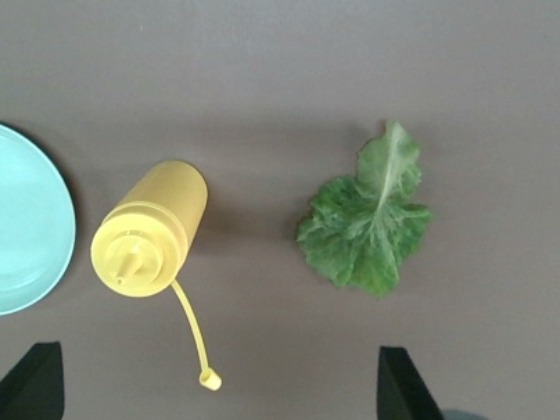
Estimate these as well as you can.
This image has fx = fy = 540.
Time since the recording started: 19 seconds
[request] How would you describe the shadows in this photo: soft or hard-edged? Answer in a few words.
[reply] Soft, diffuse shadows
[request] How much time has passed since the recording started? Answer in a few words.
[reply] 19 seconds
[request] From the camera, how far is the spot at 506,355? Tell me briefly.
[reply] Around 581 millimeters.
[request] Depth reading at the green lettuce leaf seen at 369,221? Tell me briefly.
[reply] Roughly 514 millimeters from the viewpoint.
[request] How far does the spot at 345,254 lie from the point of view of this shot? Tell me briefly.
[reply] The depth is 529 millimeters.
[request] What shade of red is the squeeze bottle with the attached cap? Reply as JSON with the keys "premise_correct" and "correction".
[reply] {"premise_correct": false, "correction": "The squeeze bottle is yellow, not red."}
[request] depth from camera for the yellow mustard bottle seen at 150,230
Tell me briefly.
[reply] It's roughly 360 millimeters from the lens.
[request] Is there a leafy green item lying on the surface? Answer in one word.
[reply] Yes
